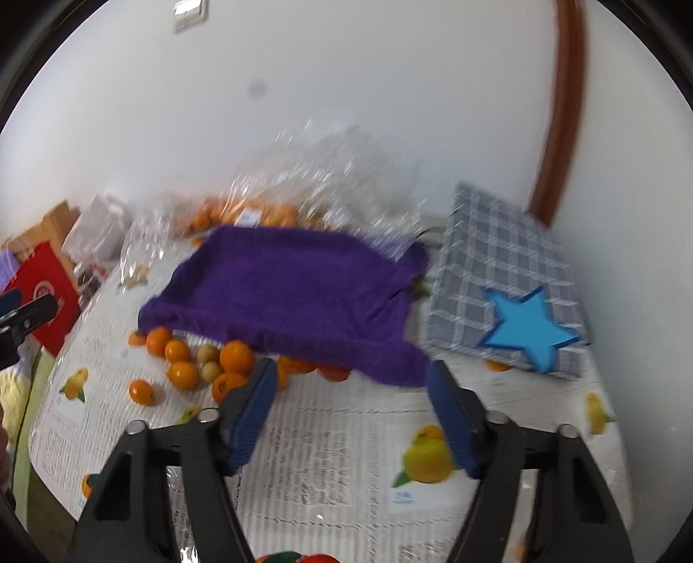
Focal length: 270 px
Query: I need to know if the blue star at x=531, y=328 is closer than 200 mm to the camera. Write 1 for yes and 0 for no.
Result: 0
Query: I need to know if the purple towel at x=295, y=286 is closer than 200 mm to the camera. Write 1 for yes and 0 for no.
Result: 0
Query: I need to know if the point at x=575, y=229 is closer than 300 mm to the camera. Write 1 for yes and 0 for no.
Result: 0
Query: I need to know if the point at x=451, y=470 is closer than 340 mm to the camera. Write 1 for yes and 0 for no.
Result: 1
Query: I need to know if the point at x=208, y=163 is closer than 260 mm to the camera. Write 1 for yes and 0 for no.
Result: 0
